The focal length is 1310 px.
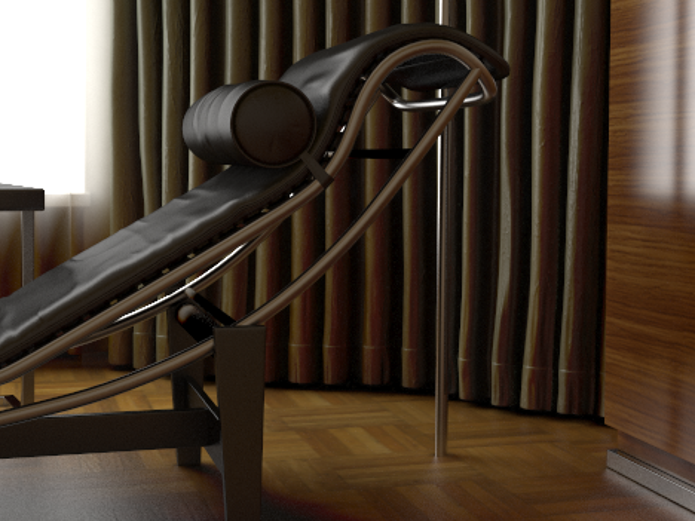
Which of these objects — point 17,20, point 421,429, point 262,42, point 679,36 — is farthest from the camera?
point 17,20

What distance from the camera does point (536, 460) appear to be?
255cm

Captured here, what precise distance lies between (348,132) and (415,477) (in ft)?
2.51

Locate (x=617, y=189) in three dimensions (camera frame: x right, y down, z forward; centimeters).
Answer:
(50, -13, 240)

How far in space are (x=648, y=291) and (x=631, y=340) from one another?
0.37 ft

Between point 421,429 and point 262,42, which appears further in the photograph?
point 262,42

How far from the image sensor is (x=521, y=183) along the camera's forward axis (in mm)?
2986

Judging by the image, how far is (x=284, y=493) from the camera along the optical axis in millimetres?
2326

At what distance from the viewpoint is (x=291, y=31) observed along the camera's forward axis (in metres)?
3.34

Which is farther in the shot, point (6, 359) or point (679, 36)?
point (679, 36)

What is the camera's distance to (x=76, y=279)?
2.09m

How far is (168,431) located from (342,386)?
1.20 m

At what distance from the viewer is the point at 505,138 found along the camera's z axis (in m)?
2.97

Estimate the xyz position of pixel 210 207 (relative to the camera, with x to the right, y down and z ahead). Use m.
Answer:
(-0.21, -0.08, 2.05)

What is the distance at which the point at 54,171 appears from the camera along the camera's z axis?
145 inches

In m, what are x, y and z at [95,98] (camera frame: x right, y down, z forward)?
(-0.69, -0.45, 3.66)

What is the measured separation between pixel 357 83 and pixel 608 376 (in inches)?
32.2

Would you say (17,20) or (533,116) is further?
(17,20)

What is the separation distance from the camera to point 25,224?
2.89 meters

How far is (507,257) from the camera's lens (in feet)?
9.82

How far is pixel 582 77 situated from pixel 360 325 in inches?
35.5

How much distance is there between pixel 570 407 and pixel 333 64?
1.18 meters

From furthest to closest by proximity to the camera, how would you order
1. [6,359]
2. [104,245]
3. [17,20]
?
[17,20] → [104,245] → [6,359]
